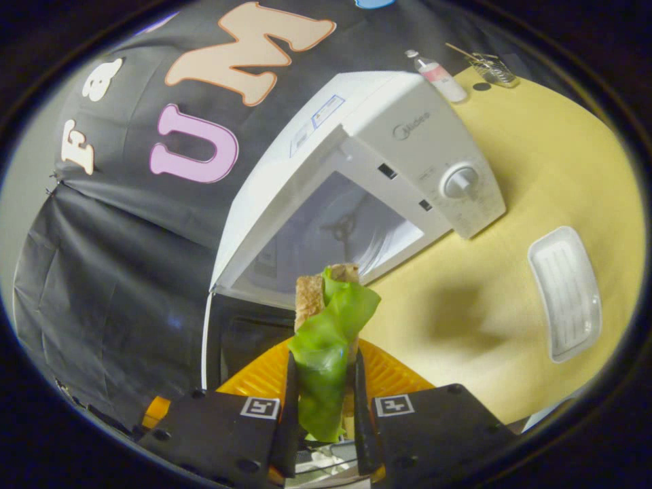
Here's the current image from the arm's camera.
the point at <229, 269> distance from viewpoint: 0.313 m.
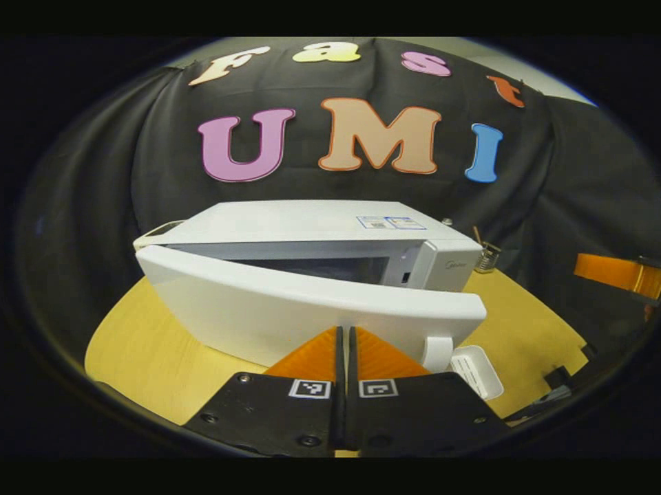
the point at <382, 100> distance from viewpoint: 0.495 m.
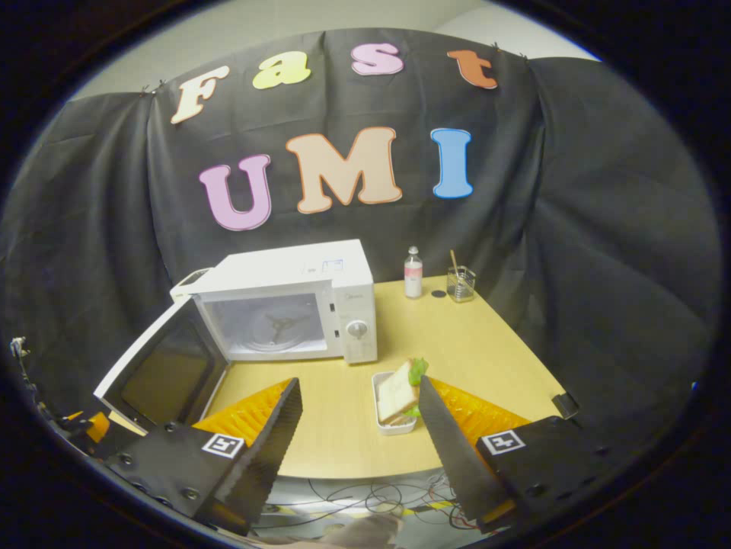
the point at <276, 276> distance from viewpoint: 0.512 m.
